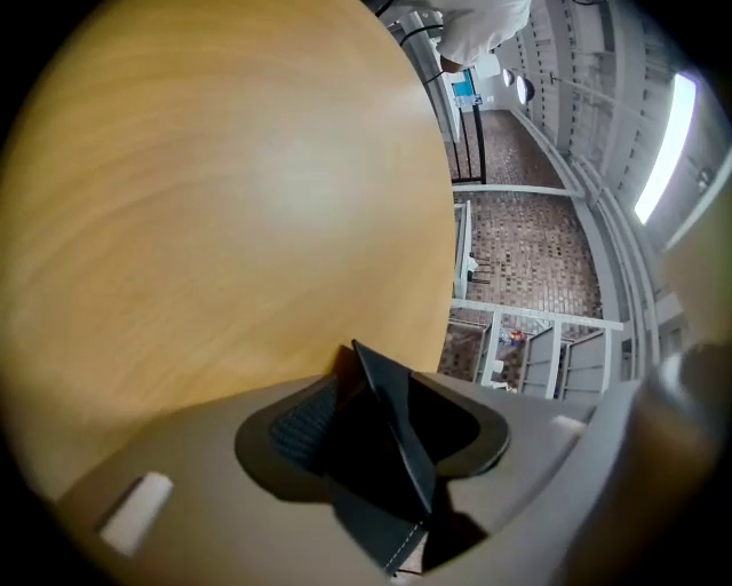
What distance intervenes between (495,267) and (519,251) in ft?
1.104

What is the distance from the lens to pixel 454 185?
6.832 ft

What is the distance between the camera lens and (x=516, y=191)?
1636 mm

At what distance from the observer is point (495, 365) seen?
70.9 centimetres

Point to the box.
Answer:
(389, 441)

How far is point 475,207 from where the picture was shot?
1.820m

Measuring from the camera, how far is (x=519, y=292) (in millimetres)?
1198

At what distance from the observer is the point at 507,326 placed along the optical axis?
1.109 metres

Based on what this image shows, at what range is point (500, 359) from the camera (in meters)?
1.013

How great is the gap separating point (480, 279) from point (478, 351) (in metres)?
0.662

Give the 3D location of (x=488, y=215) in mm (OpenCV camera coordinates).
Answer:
(1427, -912, 1685)

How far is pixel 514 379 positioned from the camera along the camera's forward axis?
908 mm

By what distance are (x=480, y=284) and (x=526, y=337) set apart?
0.592 m

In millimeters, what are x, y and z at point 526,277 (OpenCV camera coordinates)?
(1421, -140, 1216)

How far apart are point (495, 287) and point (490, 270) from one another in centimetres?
18.9
